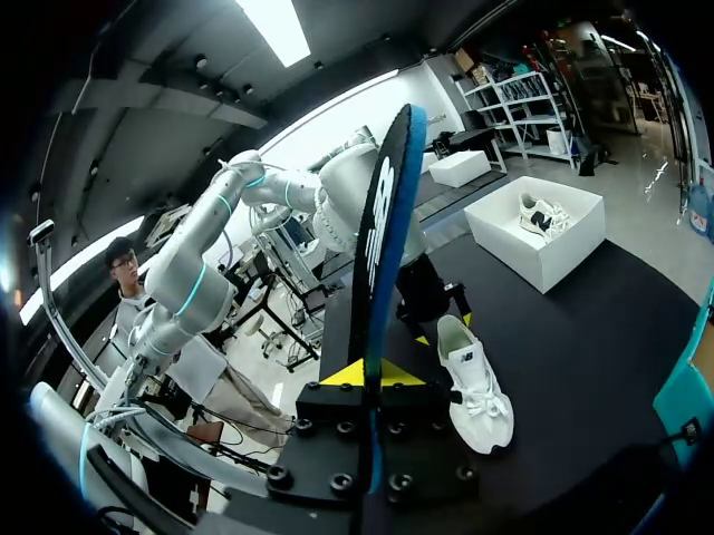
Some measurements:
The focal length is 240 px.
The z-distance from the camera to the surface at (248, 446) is 1.5 m.
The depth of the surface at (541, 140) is 2.8 m.
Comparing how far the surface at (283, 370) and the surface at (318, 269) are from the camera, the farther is the surface at (318, 269).
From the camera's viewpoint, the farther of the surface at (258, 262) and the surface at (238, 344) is the surface at (238, 344).
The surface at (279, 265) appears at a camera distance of 2.1 m.
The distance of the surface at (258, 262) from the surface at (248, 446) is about 1.8 m.
